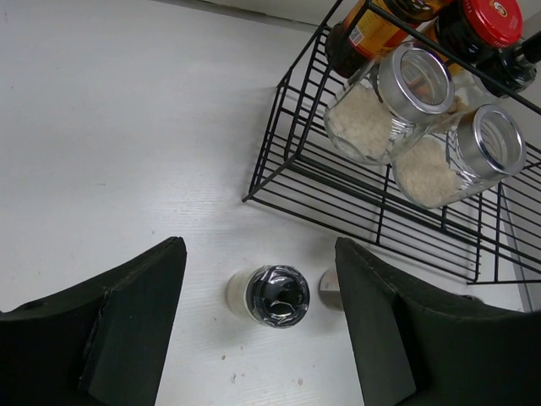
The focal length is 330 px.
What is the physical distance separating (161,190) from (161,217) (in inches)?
1.36

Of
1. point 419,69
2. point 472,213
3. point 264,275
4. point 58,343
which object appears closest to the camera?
point 58,343

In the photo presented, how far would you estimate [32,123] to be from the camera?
37.7cm

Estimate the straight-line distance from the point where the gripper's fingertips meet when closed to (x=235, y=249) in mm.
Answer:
290

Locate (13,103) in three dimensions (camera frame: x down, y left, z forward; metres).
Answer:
(-0.119, 0.296, 0.374)

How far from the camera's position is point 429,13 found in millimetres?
284

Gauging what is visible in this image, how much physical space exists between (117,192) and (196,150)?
11.3cm

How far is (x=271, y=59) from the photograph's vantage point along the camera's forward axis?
1.709ft

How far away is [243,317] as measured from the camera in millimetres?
413

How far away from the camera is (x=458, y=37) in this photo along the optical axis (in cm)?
28.5

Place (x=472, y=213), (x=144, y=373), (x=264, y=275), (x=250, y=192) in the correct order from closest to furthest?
(x=144, y=373) < (x=264, y=275) < (x=250, y=192) < (x=472, y=213)

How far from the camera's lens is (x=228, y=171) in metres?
0.45

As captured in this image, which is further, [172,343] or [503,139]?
[172,343]

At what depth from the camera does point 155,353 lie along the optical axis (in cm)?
11.0

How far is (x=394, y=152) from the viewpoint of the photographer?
0.994 feet

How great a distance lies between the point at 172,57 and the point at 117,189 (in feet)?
0.66

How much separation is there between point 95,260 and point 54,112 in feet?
0.60

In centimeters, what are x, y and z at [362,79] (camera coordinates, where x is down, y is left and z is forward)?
(-11.2, -7.8, 28.6)

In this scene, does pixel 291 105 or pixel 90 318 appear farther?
pixel 291 105

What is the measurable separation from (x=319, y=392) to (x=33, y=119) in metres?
0.49

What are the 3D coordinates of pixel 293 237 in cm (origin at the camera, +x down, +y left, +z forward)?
(4.2, -2.9, 46.8)

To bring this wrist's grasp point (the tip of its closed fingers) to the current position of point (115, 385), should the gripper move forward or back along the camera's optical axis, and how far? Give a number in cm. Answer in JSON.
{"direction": "back", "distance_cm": 6.6}

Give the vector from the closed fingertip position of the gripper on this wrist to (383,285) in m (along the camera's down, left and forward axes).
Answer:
(0.005, -0.036, -0.061)

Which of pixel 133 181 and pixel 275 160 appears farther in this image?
pixel 275 160

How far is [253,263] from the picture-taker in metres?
0.44

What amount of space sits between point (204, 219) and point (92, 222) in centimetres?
12.8

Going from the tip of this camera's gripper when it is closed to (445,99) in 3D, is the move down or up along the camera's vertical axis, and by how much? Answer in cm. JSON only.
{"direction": "up", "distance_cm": 10.7}
